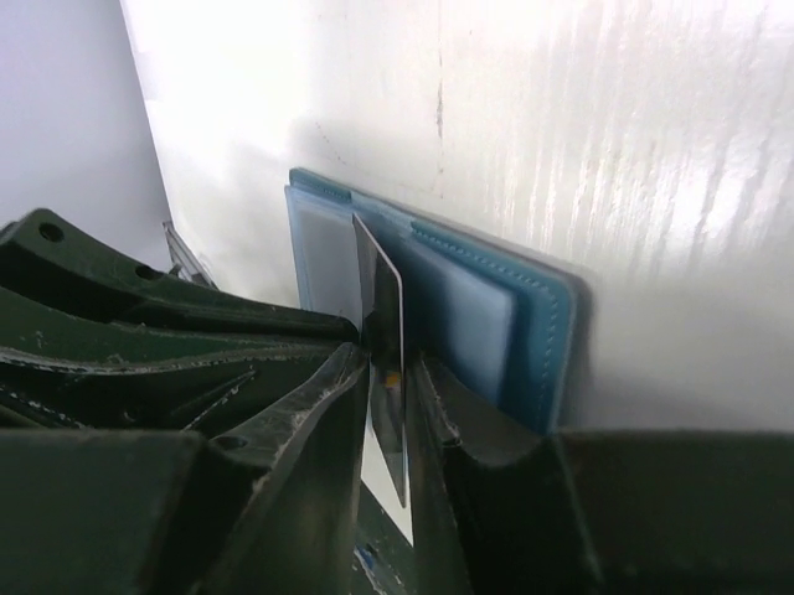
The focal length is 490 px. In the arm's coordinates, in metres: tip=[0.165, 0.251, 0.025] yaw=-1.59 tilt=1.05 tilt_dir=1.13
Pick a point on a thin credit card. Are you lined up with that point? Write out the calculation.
Thin credit card: pixel (381, 284)
Spot straight below the gripper: (392, 352)
Gap right in the image ≈ -0.011 m
Gap up in the image ≈ 0.018 m
Image right, in the arm's axes = (cos(yaw), sin(yaw)) = (cos(-1.59), sin(-1.59)) = (-0.019, -1.000)
Image up, in the arm's axes = (-sin(yaw), cos(yaw)) = (1.000, -0.019)
Move = gap right × image right + gap up × image up = -0.011 × (-0.019, -1.000) + 0.018 × (1.000, -0.019) = (0.018, 0.011) m
Target = tip + move = (0.165, 0.251) + (0.018, 0.011) = (0.183, 0.262) m
Length of the move = √(0.018² + 0.011²) = 0.021 m
Lined up (within 0.02 m)? 0.021 ≥ 0.02, so no
